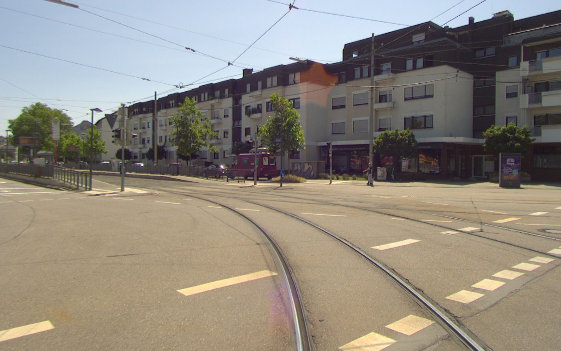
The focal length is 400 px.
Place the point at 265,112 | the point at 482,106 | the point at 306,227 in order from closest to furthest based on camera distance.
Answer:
the point at 306,227 < the point at 482,106 < the point at 265,112

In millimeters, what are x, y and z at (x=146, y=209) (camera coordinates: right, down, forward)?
(-4324, 1048, 12676)

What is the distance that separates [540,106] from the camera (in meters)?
35.5

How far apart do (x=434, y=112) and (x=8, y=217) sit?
113 ft

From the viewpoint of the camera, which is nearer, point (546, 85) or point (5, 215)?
point (5, 215)

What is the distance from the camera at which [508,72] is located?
123 feet

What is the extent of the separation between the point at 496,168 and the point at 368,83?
1458 cm

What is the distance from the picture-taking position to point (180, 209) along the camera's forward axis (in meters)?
12.7

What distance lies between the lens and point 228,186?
24.9m

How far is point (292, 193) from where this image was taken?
19190 mm

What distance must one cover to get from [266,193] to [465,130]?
27.0 m

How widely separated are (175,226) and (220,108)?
47.7m

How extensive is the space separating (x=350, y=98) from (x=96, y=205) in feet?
110

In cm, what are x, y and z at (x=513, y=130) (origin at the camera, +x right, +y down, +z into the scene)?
(1909, -352, 3291)

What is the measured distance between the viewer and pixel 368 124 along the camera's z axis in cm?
4135

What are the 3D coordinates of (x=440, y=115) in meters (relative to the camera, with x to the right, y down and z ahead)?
(14.56, -5.28, 36.19)

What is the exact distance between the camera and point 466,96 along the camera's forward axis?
38.5 metres

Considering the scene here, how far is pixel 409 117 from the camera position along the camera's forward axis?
1603 inches

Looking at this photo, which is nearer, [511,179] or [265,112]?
[511,179]

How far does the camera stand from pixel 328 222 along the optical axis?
1005cm

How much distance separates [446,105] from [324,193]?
2164 centimetres

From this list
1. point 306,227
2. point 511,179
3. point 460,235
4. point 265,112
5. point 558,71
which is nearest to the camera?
point 460,235

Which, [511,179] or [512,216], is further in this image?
[511,179]
